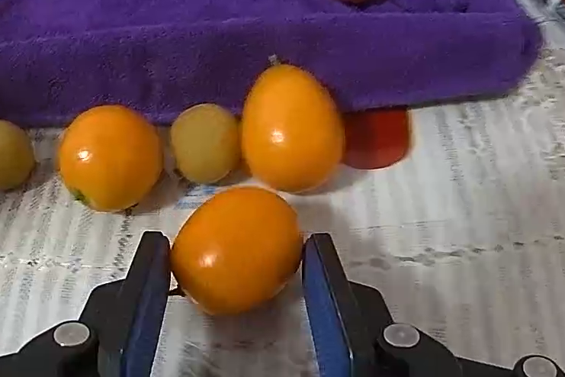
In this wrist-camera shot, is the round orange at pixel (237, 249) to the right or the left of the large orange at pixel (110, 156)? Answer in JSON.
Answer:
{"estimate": "right"}
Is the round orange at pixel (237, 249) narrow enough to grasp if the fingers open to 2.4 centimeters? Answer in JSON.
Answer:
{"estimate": false}
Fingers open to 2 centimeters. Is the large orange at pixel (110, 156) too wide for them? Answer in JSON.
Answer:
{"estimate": true}
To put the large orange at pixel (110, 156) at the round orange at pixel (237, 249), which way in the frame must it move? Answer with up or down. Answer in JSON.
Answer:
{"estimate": "down"}
